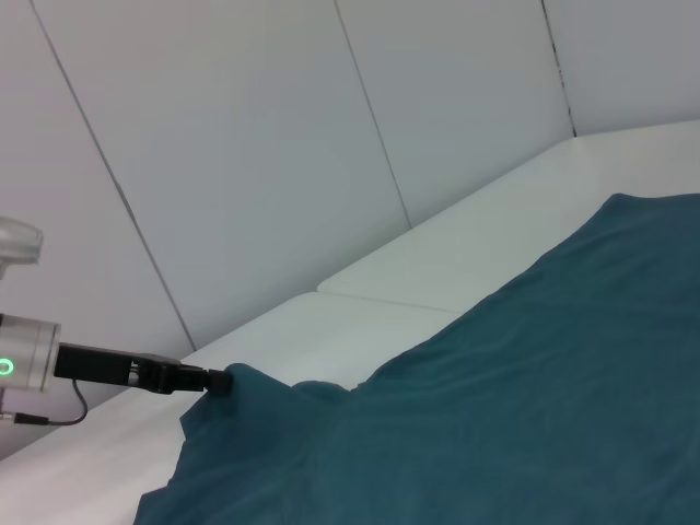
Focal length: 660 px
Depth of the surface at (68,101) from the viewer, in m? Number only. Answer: 0.788
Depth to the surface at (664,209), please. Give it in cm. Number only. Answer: 70.7
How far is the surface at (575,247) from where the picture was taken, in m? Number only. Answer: 0.691
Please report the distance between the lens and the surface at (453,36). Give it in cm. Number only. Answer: 107.3
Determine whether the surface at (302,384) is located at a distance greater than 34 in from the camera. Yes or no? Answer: No.
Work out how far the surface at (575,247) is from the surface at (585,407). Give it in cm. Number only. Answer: 29.2
